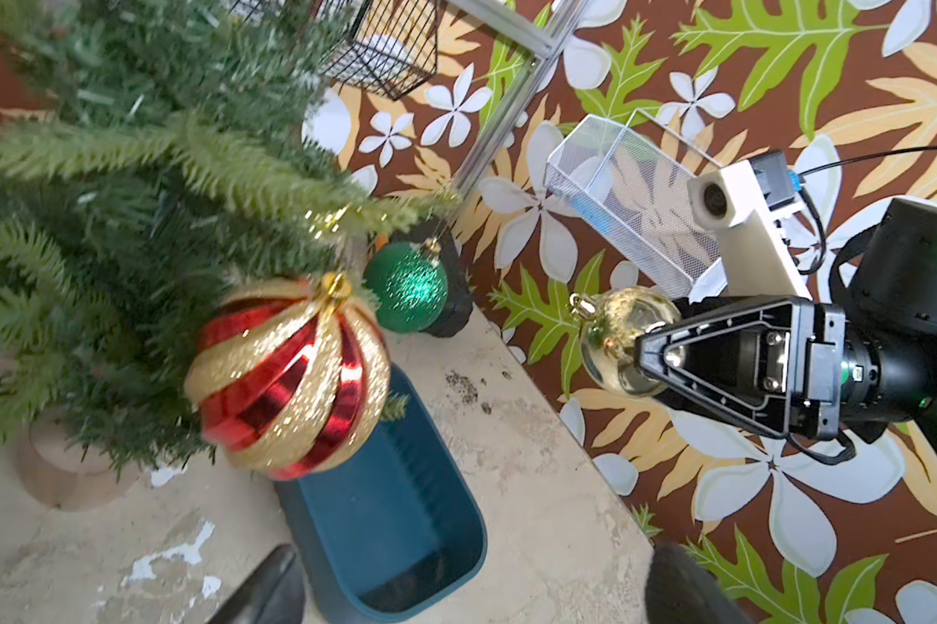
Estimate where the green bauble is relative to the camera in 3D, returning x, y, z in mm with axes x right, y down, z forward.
(-47, -9, 317)
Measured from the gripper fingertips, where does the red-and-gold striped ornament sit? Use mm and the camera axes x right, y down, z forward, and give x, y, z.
(-65, -23, 77)
